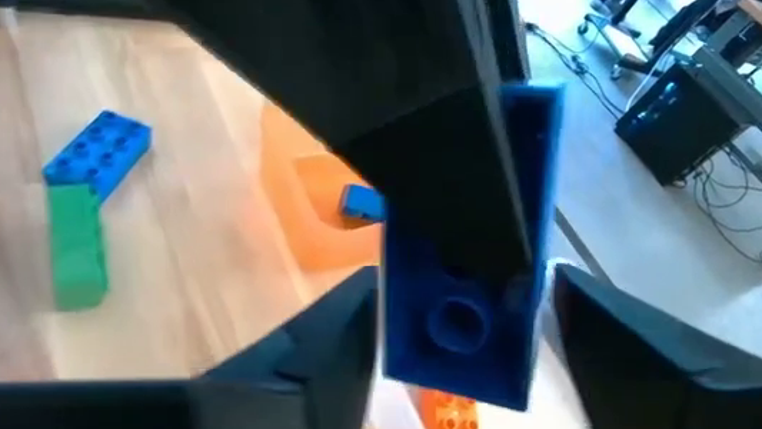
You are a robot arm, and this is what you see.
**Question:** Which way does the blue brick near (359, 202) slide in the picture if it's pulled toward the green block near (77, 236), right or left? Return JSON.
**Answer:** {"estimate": "left"}

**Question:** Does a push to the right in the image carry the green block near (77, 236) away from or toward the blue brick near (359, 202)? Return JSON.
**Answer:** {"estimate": "toward"}

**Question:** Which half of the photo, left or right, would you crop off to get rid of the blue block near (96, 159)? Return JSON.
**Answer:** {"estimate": "left"}

